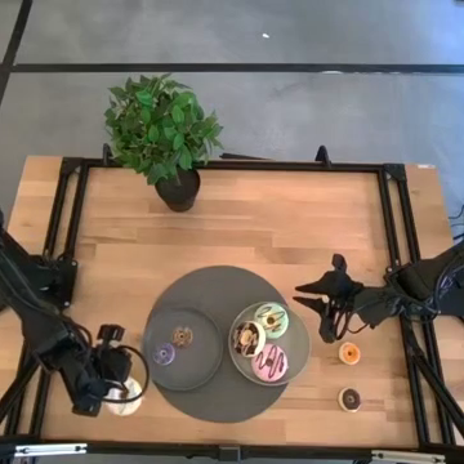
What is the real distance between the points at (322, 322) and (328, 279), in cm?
8.6
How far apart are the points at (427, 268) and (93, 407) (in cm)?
67.9
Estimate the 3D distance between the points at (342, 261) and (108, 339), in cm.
51.5
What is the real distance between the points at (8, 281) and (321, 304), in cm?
57.9
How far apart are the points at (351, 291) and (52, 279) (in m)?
0.648
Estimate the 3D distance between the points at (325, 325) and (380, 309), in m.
0.121
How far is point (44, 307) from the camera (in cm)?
70.2
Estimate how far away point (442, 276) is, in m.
0.740
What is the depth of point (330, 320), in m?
0.800
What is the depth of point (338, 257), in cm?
86.8
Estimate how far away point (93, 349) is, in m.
0.798
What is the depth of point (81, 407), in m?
0.787
